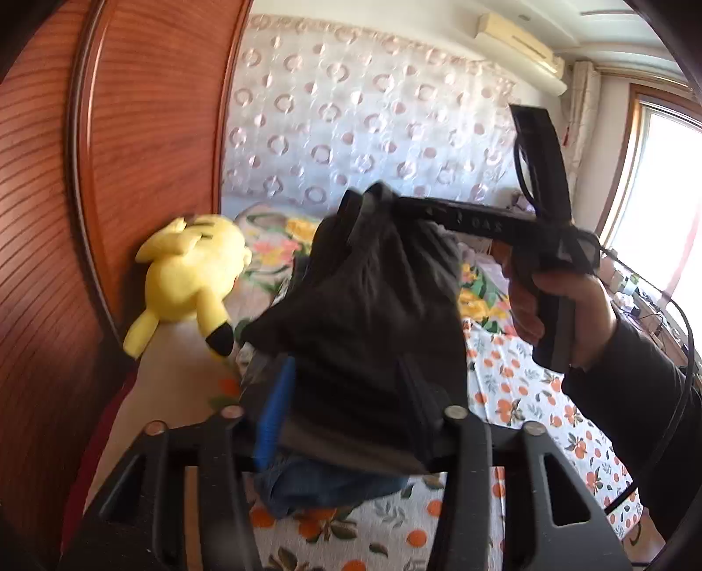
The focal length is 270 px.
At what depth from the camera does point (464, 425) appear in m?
0.068

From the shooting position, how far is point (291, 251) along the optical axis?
942 mm

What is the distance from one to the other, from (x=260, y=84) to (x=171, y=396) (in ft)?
6.309

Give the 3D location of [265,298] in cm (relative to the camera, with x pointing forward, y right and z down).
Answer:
(65.0, -19.3, 0.5)

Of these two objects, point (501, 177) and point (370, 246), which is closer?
point (370, 246)

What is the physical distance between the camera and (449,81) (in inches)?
53.65

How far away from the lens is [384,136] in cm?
163.7

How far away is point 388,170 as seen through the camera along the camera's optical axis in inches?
70.29

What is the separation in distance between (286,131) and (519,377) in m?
1.900

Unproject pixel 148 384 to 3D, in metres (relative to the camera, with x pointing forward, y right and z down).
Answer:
(0.383, -0.357, 0.161)

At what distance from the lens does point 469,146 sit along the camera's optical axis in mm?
1630

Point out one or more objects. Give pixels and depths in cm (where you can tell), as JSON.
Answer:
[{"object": "wooden wardrobe", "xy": [132, 153], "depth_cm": 42.3}, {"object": "lace curtain", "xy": [373, 110]}, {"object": "orange-print sheet", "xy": [526, 395], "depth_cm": 31.3}, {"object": "yellow plush toy", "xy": [189, 272], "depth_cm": 46.2}, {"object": "blue garment", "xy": [325, 483], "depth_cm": 13.3}]

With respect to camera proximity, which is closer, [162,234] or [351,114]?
[162,234]

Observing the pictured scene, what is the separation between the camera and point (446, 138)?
1619 mm

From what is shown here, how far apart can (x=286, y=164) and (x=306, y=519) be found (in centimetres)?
197.0

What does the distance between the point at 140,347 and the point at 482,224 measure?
1.891ft

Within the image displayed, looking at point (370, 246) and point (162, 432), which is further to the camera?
point (370, 246)

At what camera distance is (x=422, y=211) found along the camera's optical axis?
0.192 metres
